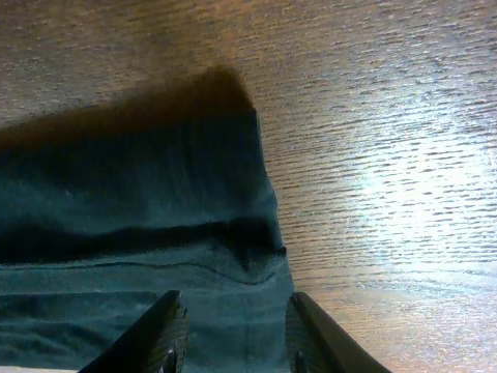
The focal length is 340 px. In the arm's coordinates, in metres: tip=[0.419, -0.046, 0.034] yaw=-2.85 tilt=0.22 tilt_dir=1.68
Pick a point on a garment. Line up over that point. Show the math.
Garment: pixel (60, 231)
Spot straight below the gripper: (237, 264)
Error right in the image ≈ -0.060 m
Error up in the image ≈ 0.005 m
Image right, in the arm's axes = (cos(yaw), sin(yaw)) = (cos(-2.85), sin(-2.85)) = (-0.958, -0.287)
Image up, in the arm's axes = (-sin(yaw), cos(yaw)) = (0.287, -0.958)
Move = error right × image right + error up × image up = -0.060 × (-0.958, -0.287) + 0.005 × (0.287, -0.958) = (0.059, 0.012) m
New position = tip + move = (0.419, -0.046) + (0.059, 0.012) = (0.478, -0.034) m
Distance to move = √(0.059² + 0.012²) = 0.060 m
Lined up already (within 0.02 m)? 0.060 ≥ 0.02, so no
